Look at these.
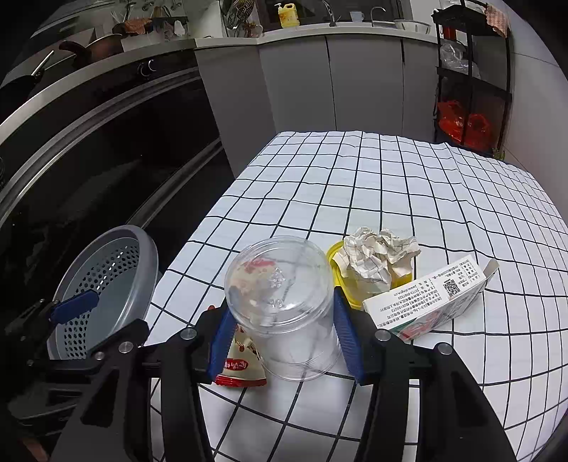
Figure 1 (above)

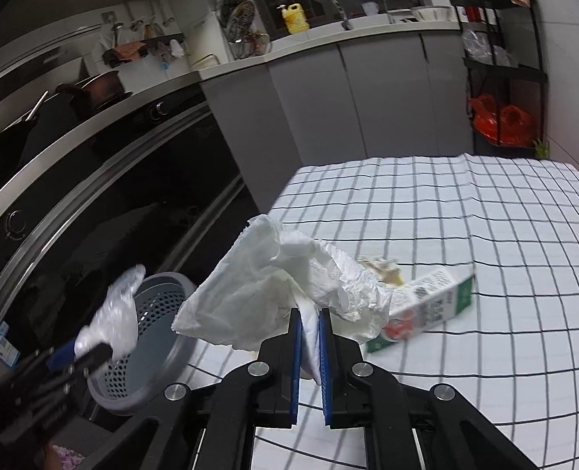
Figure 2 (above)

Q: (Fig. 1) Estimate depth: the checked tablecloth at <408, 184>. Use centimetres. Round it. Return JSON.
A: {"result_cm": 27}
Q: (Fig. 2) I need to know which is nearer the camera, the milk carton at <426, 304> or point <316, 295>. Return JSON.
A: {"result": "point <316, 295>"}
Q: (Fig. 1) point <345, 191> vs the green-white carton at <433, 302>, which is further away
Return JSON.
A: {"result": "point <345, 191>"}
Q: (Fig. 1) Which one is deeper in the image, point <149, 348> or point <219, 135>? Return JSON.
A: {"result": "point <219, 135>"}
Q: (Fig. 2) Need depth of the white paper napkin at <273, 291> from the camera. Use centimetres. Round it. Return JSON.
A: {"result_cm": 13}
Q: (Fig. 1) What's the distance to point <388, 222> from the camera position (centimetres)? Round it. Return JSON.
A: {"result_cm": 23}
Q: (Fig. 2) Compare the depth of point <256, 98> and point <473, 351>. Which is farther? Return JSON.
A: {"result": "point <256, 98>"}
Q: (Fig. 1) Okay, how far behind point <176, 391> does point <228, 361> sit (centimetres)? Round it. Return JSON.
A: {"result_cm": 8}
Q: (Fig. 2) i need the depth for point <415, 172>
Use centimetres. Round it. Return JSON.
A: {"result_cm": 46}
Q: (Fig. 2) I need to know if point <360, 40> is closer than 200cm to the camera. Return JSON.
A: {"result": true}
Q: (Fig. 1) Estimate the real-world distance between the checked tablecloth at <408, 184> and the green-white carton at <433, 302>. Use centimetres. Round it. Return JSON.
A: {"result_cm": 22}
